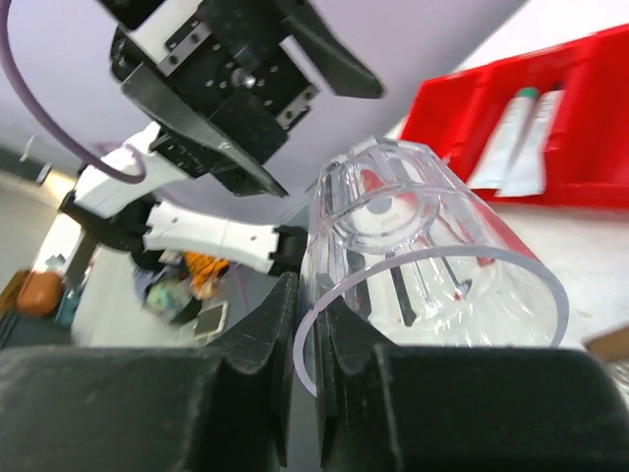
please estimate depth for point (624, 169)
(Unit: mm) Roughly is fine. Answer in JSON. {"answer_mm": 397}
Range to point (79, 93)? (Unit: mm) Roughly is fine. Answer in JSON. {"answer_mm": 685}
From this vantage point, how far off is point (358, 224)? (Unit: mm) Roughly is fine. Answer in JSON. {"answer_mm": 117}
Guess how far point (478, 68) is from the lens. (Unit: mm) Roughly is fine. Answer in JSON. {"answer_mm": 515}
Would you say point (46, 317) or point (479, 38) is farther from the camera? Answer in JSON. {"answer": "point (46, 317)"}
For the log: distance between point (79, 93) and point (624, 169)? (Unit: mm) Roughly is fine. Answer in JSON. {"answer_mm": 817}
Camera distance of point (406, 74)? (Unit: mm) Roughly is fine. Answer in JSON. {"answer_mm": 743}
